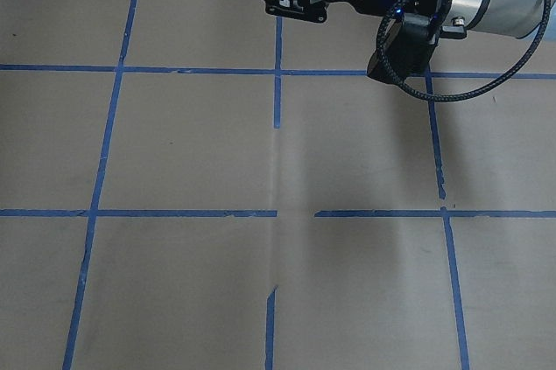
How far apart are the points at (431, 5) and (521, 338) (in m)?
0.483
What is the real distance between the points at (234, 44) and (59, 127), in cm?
29.4
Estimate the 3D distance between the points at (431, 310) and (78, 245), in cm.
47.7
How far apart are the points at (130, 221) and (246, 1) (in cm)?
41.7
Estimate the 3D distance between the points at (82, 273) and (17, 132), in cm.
25.0
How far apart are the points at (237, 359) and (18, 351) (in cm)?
26.8
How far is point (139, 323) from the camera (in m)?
0.771
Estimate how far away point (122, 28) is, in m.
0.997
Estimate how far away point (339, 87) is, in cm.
96.0
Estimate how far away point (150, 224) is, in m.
0.836
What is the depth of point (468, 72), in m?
0.989
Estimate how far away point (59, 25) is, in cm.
99.4
